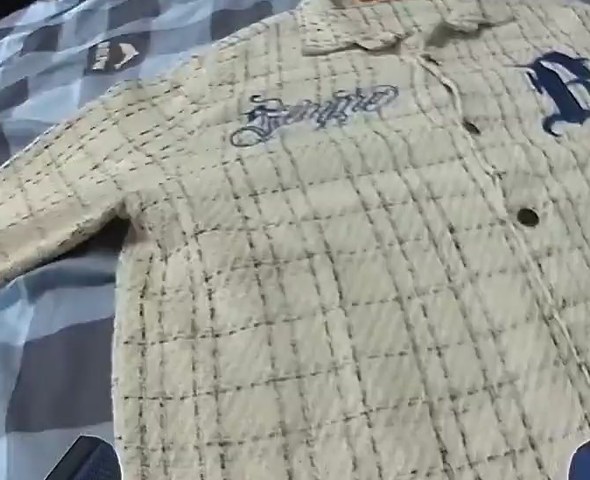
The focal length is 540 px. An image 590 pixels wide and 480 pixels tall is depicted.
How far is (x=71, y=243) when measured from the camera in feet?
1.263

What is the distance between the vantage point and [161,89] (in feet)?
1.731

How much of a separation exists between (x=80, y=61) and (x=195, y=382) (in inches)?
19.92

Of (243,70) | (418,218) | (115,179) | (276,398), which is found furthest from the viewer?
(243,70)

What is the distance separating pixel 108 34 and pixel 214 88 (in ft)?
0.915

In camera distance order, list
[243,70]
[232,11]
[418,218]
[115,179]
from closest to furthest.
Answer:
1. [418,218]
2. [115,179]
3. [243,70]
4. [232,11]

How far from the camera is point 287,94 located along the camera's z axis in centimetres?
48.6

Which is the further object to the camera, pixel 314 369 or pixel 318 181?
pixel 318 181

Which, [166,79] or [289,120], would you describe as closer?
[289,120]

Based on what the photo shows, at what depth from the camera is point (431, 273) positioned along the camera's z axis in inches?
12.91

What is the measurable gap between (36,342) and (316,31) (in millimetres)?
411

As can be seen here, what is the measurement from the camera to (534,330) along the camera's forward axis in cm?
28.8

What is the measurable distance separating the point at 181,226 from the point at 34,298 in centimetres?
13.1

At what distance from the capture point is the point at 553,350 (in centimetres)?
27.7

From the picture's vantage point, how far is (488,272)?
1.049ft

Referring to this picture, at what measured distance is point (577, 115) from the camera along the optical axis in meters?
0.407

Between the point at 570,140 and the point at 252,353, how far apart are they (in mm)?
295

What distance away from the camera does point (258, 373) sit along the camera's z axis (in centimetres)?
30.1

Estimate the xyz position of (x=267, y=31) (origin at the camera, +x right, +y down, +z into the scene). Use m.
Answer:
(-0.034, -0.231, 0.571)

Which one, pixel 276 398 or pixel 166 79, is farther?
pixel 166 79

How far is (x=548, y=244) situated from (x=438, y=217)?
0.076 meters

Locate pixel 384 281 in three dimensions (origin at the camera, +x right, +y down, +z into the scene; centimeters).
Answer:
(5.5, 2.6, 33.0)

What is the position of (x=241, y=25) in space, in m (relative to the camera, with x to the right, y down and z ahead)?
(-0.068, -0.259, 0.617)
